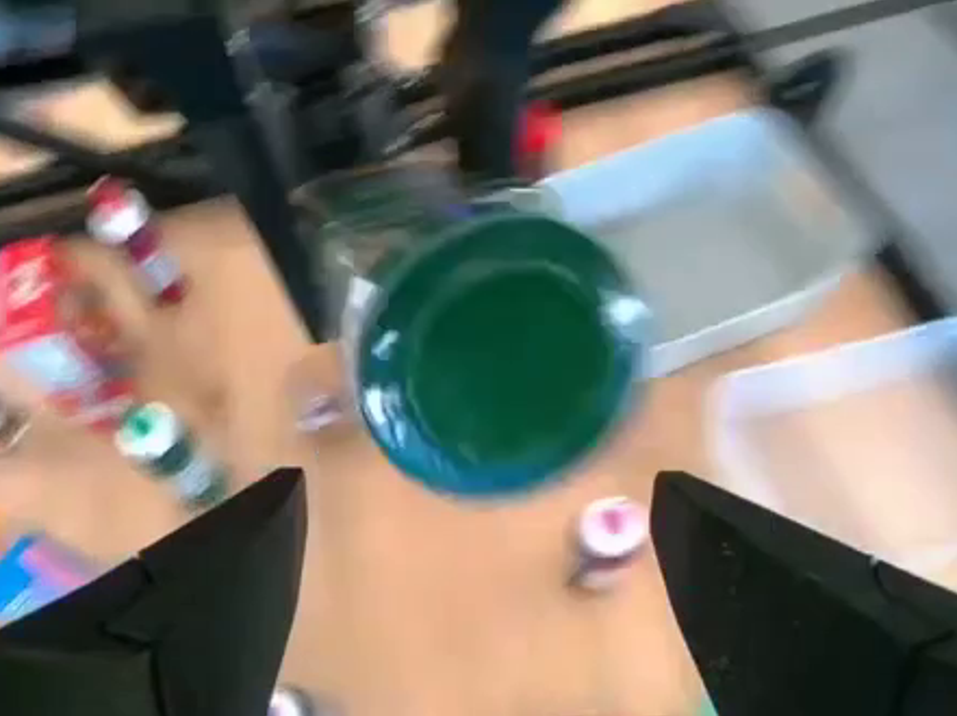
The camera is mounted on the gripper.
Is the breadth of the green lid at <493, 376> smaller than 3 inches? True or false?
True
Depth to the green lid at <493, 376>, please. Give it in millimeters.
I'd estimate 106 millimeters.
